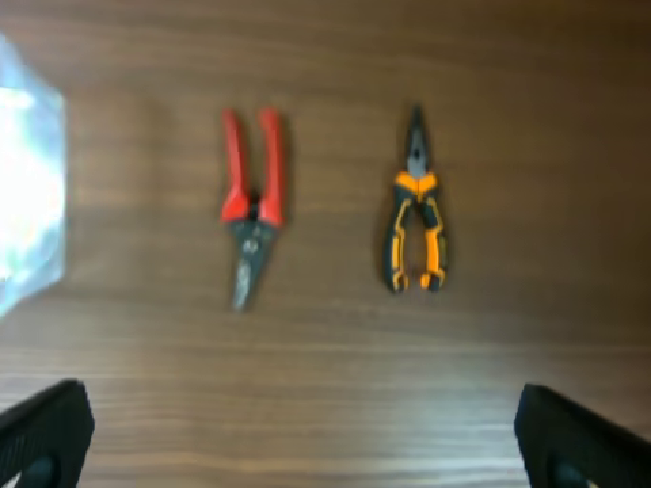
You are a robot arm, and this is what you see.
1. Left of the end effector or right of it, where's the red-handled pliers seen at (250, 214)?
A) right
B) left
B
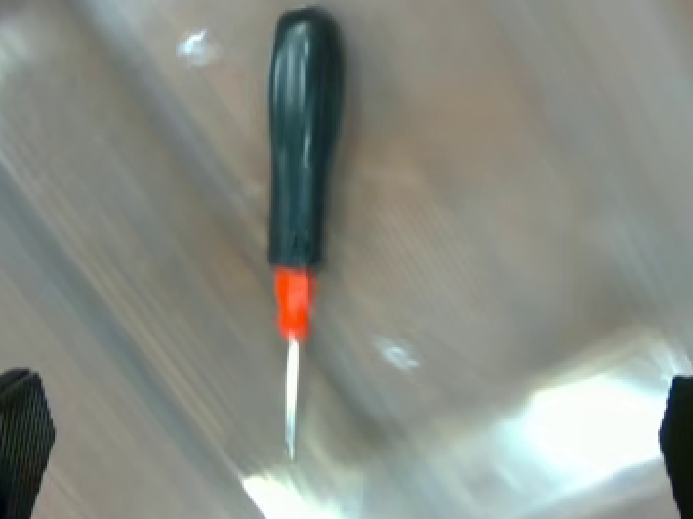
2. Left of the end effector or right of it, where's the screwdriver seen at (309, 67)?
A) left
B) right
A
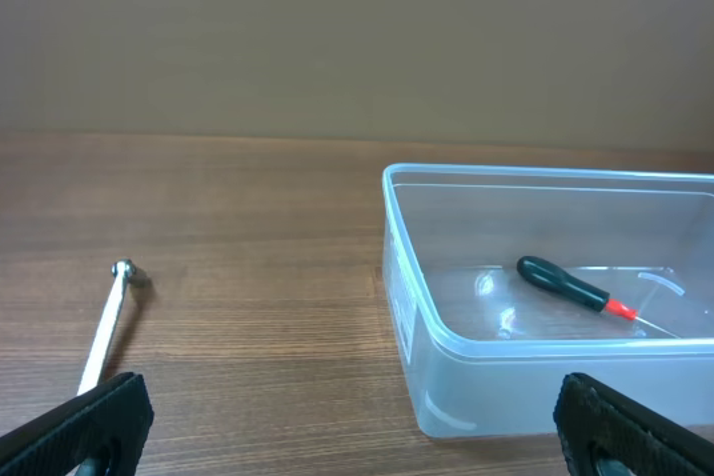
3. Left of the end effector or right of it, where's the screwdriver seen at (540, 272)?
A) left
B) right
B
